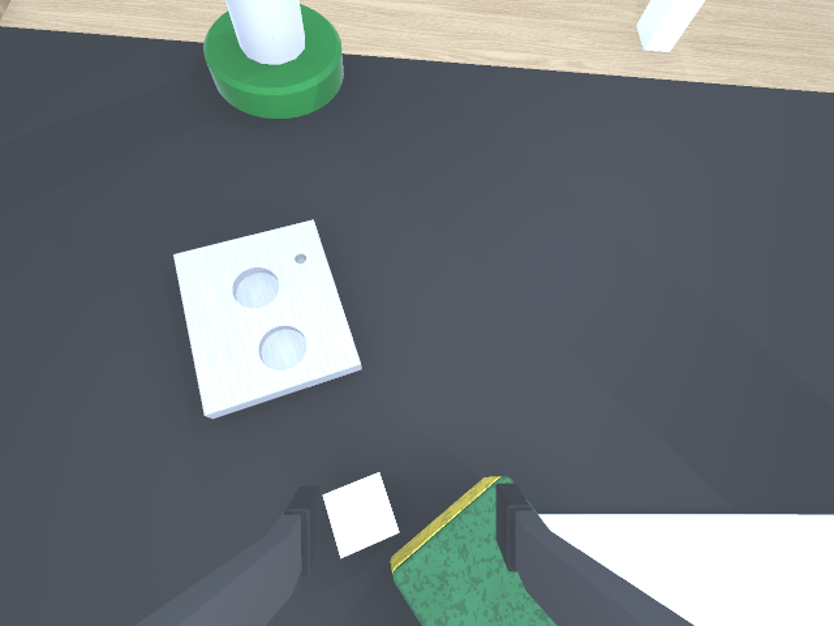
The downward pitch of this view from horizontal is 68°.
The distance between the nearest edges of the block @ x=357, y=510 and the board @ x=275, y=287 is 5 cm.
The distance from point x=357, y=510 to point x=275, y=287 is 12 cm.
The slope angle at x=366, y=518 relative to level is 0°.
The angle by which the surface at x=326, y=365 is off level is 1°.
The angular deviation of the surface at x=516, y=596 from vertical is 90°.
